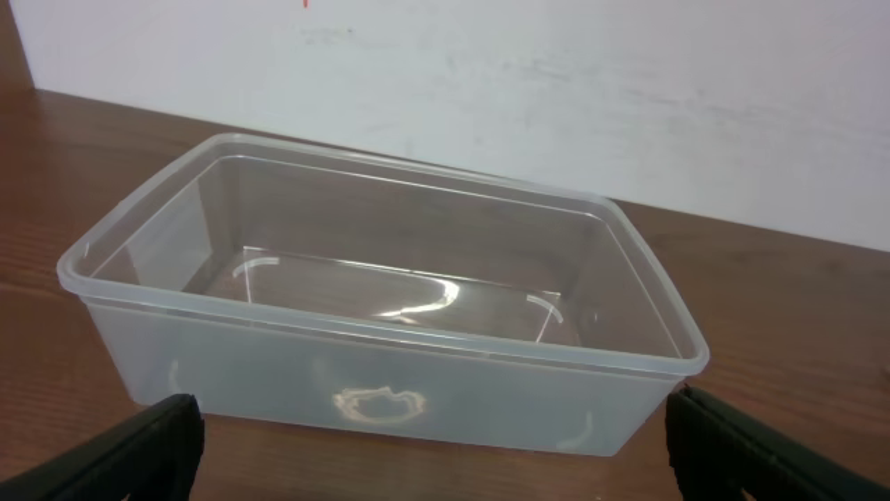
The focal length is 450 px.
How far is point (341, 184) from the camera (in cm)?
35.8
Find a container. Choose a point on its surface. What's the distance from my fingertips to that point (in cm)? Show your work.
Where the fingertips would meet: pixel (443, 411), depth: about 9.5 cm
Container: pixel (328, 287), depth: about 36.8 cm
Forward = object depth - fingertip depth = 36.8 - 9.5 = 27.3 cm
Right of the fingertips: about -9.6 cm
Down from the fingertips: about -0.5 cm
Straight-line distance = sqrt(forward^2 + right^2 + down^2) = sqrt(27.3^2 + (-9.6)^2 + (-0.5)^2) = 28.9 cm
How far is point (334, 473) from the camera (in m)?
0.245
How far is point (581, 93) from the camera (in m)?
0.552
